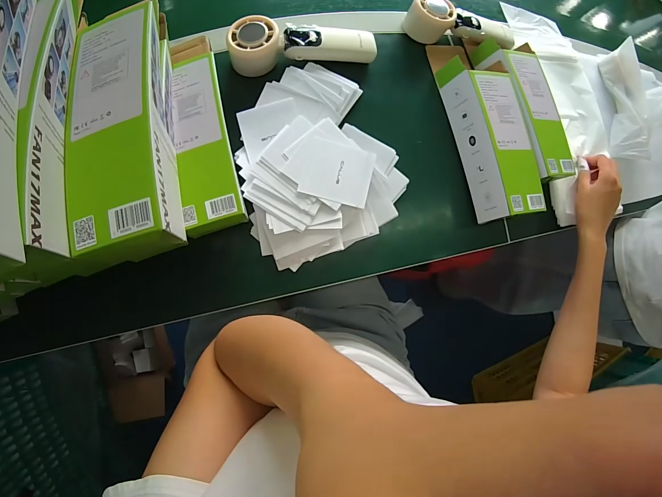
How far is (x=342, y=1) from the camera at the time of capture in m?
0.39

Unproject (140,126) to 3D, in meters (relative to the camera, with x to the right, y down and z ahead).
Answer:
(-0.109, -0.072, 0.172)

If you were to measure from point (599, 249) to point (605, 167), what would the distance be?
111 millimetres

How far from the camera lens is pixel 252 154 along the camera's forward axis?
338 mm

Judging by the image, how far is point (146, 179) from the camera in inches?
6.69

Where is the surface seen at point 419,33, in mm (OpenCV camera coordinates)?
(106, -277, 376)

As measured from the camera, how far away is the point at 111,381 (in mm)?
857

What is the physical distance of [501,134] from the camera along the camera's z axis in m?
0.34

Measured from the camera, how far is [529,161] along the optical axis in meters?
0.34

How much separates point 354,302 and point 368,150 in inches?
9.77

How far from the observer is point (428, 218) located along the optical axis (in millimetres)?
391

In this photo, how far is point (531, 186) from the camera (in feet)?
1.11

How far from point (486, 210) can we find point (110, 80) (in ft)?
1.21

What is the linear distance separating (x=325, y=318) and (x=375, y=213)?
0.21m

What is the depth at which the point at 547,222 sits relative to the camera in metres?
0.40

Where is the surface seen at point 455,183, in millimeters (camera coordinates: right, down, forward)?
(145, -79, 391)

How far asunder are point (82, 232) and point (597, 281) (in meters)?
0.52

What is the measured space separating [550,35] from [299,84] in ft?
1.46
